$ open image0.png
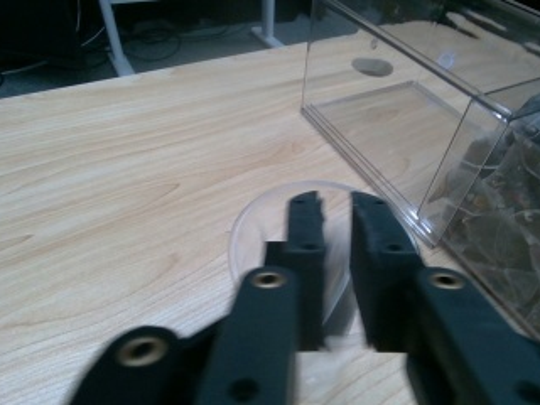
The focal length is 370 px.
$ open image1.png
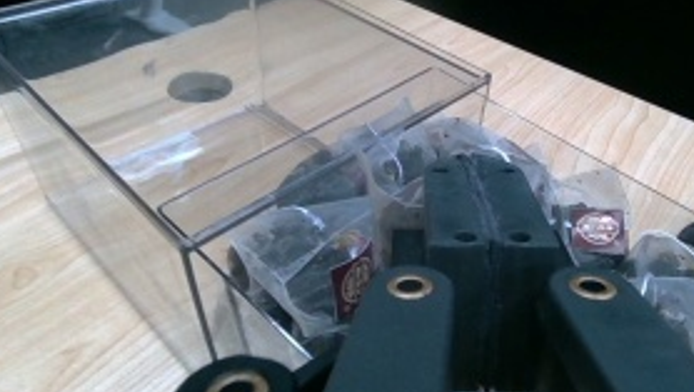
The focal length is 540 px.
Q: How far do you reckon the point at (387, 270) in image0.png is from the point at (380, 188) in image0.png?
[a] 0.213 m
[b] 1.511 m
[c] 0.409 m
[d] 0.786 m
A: [a] 0.213 m
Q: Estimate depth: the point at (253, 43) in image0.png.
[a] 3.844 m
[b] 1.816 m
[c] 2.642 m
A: [b] 1.816 m
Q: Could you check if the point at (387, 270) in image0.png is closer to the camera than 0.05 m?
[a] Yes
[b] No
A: [b] No
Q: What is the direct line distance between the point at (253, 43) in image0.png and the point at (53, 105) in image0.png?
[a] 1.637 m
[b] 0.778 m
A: [a] 1.637 m
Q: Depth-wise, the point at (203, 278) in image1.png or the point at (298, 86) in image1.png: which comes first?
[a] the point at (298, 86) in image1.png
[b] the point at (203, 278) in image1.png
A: [b] the point at (203, 278) in image1.png
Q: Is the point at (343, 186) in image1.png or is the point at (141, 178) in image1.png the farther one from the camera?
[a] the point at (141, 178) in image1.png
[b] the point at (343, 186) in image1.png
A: [a] the point at (141, 178) in image1.png
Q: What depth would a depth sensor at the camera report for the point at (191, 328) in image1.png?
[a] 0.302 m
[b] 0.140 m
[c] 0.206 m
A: [c] 0.206 m
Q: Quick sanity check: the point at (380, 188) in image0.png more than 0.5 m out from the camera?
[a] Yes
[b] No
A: [b] No
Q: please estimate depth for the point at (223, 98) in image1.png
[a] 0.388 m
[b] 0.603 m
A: [a] 0.388 m
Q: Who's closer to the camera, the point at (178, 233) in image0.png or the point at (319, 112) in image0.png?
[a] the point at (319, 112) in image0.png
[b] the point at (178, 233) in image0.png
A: [b] the point at (178, 233) in image0.png
